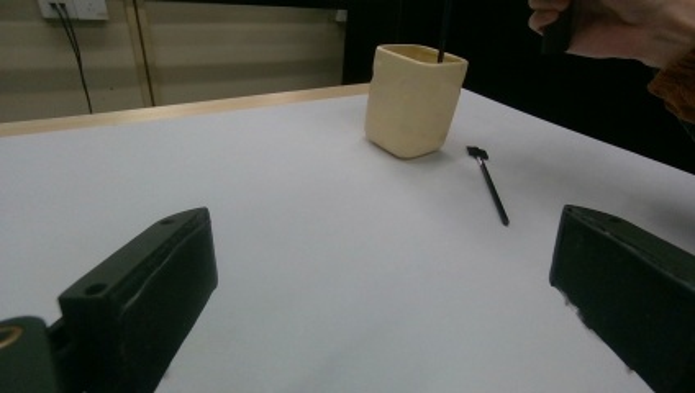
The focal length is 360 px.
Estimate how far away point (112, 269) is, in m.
0.063
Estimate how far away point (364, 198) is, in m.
0.336
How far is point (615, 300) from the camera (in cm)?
7.3
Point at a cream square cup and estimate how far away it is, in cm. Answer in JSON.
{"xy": [415, 99], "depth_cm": 37.1}
